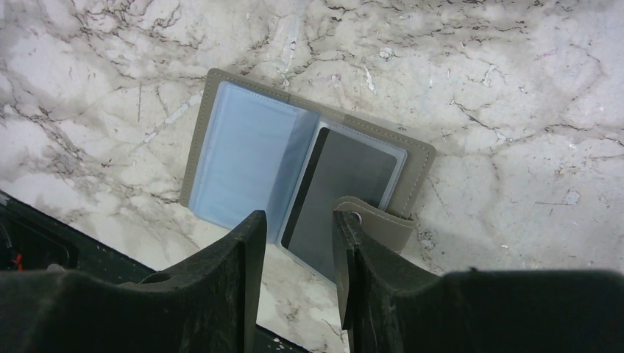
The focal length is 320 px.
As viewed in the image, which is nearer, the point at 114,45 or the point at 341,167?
the point at 341,167

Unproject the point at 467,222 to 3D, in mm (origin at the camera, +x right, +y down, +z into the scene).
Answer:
(91, 26, 189)

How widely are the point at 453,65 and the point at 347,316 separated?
0.151m

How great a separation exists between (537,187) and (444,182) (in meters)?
0.048

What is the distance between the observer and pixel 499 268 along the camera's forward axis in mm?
186

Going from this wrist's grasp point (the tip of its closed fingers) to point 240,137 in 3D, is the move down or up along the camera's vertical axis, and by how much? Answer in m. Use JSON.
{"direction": "up", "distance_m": 0.045}

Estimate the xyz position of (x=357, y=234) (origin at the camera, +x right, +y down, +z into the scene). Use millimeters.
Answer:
(15, 19, 110)

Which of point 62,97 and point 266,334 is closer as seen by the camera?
point 266,334

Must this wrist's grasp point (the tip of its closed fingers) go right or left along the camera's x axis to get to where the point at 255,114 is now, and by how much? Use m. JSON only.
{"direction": "left", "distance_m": 0.031}

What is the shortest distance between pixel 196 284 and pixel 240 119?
0.155 meters

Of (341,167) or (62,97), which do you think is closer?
(341,167)

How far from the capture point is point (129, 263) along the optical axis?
0.947ft

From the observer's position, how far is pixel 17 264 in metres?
0.332

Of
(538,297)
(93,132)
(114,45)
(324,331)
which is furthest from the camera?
(93,132)

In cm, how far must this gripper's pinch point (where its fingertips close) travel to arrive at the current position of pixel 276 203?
6.6

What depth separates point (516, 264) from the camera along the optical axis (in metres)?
0.183

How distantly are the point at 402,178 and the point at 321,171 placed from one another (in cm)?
5.1

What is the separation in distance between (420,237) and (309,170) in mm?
81

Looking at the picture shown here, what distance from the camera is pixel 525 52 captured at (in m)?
0.168

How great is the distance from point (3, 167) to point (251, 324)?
0.382 metres

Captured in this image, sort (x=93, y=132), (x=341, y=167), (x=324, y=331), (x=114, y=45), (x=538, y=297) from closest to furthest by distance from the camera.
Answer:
(x=538, y=297) < (x=341, y=167) < (x=324, y=331) < (x=114, y=45) < (x=93, y=132)

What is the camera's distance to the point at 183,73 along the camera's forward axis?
0.241 m

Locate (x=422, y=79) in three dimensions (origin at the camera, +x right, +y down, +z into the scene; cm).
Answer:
(6.3, -5.8, 18.7)

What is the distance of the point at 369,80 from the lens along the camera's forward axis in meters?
0.197

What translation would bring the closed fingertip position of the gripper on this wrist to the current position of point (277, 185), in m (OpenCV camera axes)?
(-0.017, -0.014, 0.060)

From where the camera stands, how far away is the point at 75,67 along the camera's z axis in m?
0.278

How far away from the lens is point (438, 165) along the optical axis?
0.190 meters
